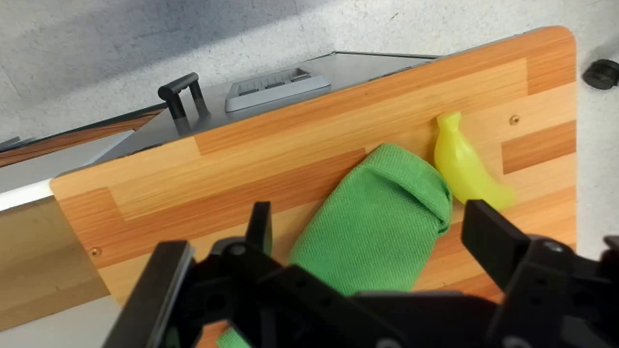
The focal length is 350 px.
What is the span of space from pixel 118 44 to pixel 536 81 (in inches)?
29.46

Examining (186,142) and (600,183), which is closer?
(186,142)

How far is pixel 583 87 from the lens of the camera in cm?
86.2

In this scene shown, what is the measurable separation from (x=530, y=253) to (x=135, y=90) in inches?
31.77

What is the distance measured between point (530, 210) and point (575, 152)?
0.06m

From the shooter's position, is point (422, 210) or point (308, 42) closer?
point (422, 210)

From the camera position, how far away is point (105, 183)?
0.25 m

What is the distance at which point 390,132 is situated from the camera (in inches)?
10.27

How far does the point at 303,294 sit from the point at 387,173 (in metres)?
0.17

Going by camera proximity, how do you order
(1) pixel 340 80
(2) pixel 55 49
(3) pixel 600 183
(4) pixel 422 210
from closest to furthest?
(4) pixel 422 210 → (1) pixel 340 80 → (2) pixel 55 49 → (3) pixel 600 183

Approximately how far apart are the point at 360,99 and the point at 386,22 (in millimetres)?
591

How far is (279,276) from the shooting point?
93mm

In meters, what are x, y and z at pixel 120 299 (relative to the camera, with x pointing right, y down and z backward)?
(-0.148, 0.097, -0.276)

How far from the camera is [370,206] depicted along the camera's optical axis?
0.24 m

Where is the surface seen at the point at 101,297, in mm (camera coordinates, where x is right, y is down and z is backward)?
(-227, 133, -387)

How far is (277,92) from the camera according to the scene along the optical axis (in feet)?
1.14

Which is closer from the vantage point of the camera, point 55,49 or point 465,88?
point 465,88

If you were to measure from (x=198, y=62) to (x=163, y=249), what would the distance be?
2.353ft

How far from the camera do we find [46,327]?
364mm

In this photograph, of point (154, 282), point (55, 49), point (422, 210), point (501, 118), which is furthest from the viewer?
point (55, 49)

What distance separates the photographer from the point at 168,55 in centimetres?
73.9

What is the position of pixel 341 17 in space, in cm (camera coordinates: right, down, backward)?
(6.6, -33.4, -74.8)

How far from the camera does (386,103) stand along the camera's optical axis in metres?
0.25
